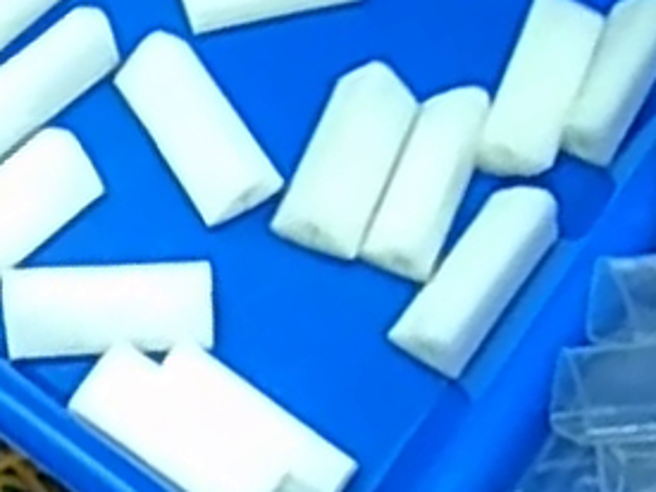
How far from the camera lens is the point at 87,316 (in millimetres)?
329

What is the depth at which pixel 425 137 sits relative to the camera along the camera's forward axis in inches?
14.15

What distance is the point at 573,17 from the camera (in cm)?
37.3

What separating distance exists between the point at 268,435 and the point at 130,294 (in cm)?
4.3

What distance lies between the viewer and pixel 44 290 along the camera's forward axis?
0.329m

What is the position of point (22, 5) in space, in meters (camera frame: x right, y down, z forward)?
(-0.075, -0.059, 0.371)

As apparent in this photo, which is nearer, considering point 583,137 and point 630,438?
point 630,438

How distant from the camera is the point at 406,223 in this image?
0.351m

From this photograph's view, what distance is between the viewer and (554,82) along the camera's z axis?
0.366 m

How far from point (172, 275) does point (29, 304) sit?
1.26 inches

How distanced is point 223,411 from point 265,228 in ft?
0.170

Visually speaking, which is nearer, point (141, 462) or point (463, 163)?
point (141, 462)

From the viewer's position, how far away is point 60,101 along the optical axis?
359mm

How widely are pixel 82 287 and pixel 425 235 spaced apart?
80 mm

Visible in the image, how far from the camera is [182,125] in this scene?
35.2 cm

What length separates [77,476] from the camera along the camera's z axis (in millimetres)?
309

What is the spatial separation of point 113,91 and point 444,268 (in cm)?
8.9

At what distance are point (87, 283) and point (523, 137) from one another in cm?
10.8

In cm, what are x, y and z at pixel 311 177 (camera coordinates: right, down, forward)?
(-0.4, -1.6, 35.7)

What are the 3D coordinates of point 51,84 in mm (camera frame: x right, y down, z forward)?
(-66, -38, 358)

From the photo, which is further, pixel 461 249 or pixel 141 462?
pixel 461 249
